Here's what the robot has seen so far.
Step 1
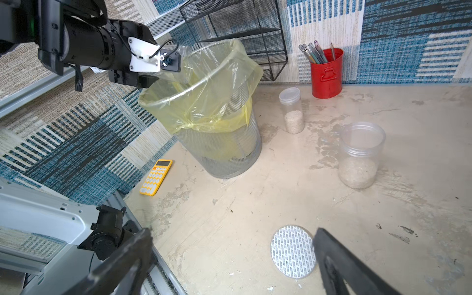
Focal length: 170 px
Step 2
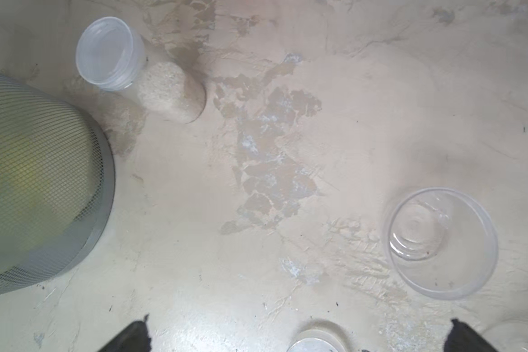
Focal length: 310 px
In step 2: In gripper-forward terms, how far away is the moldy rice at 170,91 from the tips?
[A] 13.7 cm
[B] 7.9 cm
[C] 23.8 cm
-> C
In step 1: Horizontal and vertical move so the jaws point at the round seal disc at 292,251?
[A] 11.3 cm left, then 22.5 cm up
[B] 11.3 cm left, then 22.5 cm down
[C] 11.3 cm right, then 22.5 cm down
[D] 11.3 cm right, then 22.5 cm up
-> C
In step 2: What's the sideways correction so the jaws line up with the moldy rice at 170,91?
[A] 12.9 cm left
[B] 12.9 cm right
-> A
